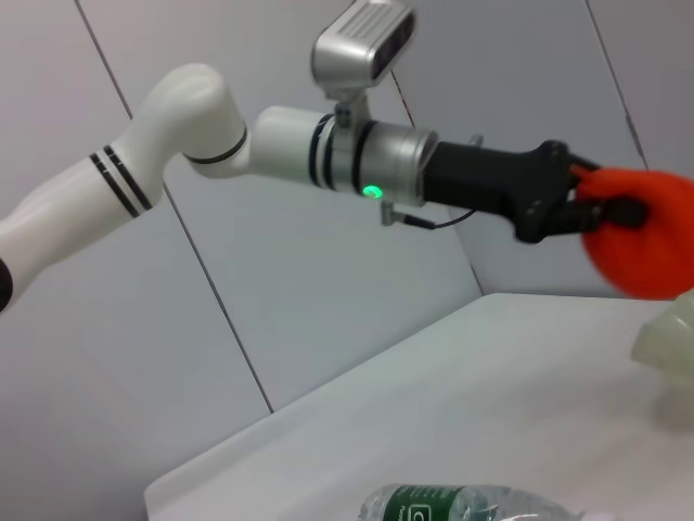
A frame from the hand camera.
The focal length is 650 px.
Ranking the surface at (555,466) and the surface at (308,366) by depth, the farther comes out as the surface at (308,366).
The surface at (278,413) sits 929 millimetres from the camera.
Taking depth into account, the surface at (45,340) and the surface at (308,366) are 352 millimetres apart.
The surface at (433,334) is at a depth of 974 millimetres.
